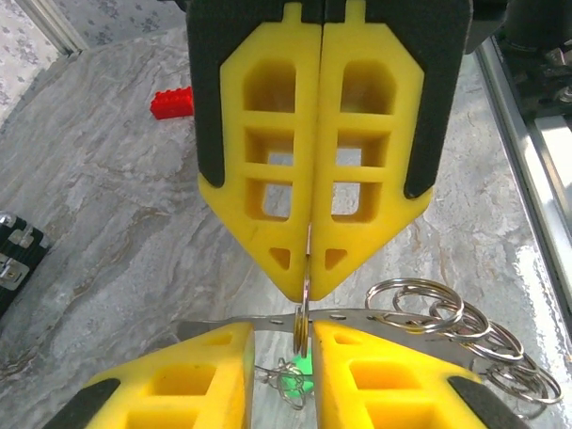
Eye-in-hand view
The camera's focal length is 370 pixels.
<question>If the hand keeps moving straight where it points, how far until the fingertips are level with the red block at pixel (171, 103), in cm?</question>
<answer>Approximately 41.0 centimeters</answer>
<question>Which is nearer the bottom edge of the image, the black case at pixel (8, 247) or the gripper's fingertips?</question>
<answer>The gripper's fingertips</answer>
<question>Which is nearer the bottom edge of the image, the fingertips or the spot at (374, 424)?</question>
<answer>The spot at (374, 424)</answer>
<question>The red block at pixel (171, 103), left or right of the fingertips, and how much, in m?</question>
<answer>Left: 0.139 meters</answer>
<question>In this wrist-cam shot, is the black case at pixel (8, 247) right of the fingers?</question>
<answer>No</answer>
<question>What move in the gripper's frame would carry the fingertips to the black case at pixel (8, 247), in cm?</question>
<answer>Left: 27.1 centimeters, then down: 12.5 centimeters, then forward: 23.8 centimeters</answer>
